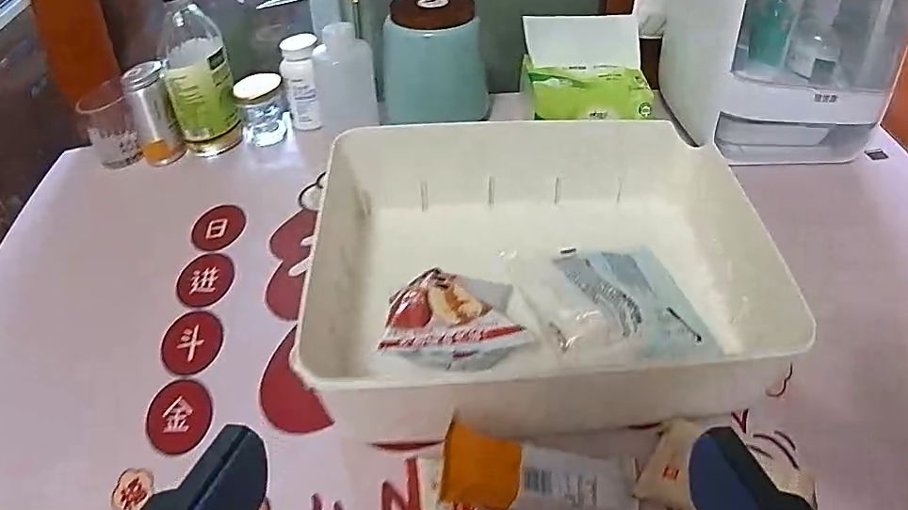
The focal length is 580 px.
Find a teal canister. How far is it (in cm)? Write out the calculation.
Position in the image: (434, 55)
Opposite edges: (383, 58), (480, 53)
Size in the image = √((480 − 383)² + (58 − 53)²) = 97 px
Actual size ≈ 9.7 cm
Depth = focal length × actual size / size in the image = 580 × 9.7 / 97 = 58.0 cm
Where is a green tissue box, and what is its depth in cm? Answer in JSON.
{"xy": [587, 82], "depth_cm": 55.7}
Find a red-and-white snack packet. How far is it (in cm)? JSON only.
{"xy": [452, 322], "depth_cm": 36.5}
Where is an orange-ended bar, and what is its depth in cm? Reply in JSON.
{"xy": [522, 482], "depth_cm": 30.6}
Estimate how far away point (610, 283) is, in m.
0.398
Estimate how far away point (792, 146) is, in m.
0.560
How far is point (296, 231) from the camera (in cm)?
50.3
